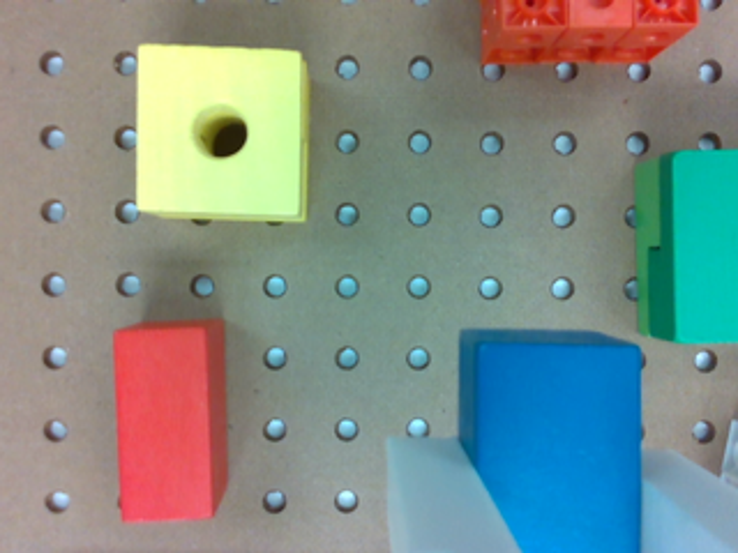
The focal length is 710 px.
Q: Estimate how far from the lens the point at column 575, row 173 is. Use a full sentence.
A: The point at column 575, row 173 sits 24.9 cm from the camera.
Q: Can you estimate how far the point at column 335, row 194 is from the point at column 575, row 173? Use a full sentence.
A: Between the point at column 575, row 173 and the point at column 335, row 194, the distance is 8.4 cm.
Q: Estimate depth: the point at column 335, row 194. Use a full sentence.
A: Looking through the camera, the point at column 335, row 194 is about 24.8 cm away.
